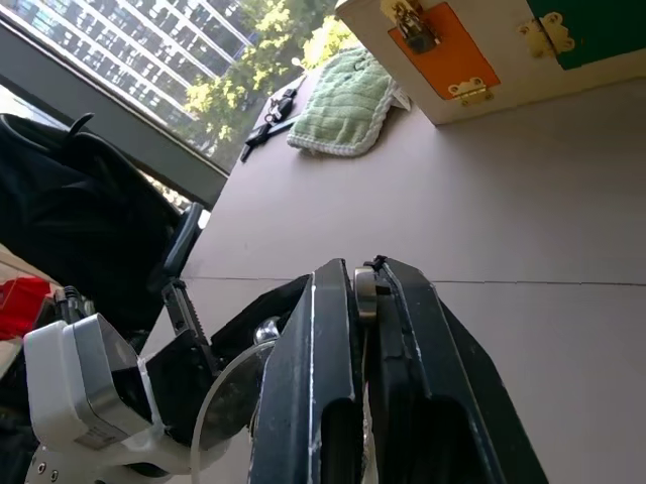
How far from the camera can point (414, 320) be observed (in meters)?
0.07

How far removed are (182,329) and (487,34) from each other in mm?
224

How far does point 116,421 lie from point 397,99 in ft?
1.17

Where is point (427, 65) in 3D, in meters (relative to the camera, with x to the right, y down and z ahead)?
(0.072, -0.120, 0.266)

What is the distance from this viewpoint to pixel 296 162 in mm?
536

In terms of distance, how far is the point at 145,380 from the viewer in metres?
0.17

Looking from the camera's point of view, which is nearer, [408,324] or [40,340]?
[408,324]

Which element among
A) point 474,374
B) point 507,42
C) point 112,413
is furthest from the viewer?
point 507,42

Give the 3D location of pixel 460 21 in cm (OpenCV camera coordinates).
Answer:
(7.9, -12.4, 22.1)

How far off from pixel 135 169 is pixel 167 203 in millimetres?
83

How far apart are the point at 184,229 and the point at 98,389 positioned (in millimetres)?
606

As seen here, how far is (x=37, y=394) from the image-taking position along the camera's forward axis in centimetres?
13.7

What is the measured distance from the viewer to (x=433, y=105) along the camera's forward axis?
1.008 feet

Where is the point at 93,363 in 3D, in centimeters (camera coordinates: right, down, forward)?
(-8.2, 4.3, 14.5)

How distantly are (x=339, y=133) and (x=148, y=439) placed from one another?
0.35m

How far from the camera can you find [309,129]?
0.47 metres

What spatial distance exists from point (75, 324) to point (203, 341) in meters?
0.05

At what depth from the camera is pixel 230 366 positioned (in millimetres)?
162

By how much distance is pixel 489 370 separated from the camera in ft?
0.21

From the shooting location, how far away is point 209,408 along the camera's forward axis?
0.17 meters

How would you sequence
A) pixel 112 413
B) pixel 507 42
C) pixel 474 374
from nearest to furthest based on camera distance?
1. pixel 474 374
2. pixel 112 413
3. pixel 507 42

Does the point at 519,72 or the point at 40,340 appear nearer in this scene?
the point at 40,340

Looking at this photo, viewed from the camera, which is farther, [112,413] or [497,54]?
[497,54]
